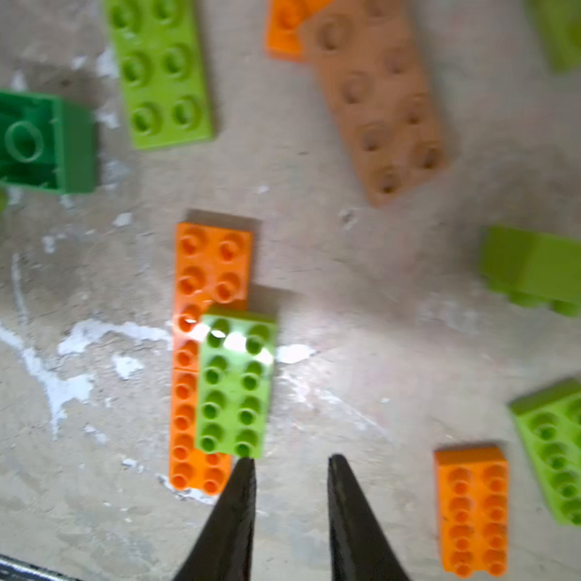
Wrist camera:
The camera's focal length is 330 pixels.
L/R of the orange brick at (470, 470) w.r.t. gripper ... Right
L/R of the lime green brick at (557, 418) w.r.t. gripper ... Right
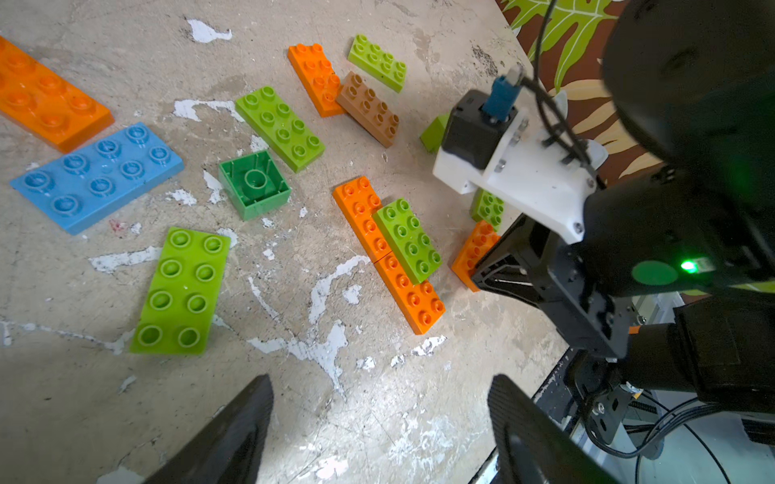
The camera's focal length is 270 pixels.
L/R of the brown brick at (356, 98) w.r.t. gripper ... Left
L/R of the lime brick at (407, 239) w.r.t. gripper ... Right
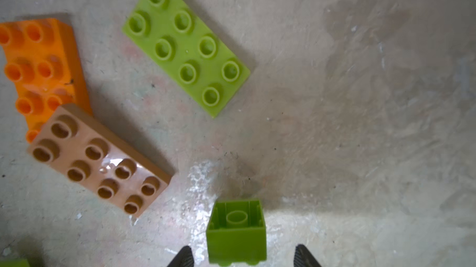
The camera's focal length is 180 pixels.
L/R of the orange plate at (43, 69) w.r.t. gripper ... Left
L/R of the green brick at (165, 29) w.r.t. gripper ... Left
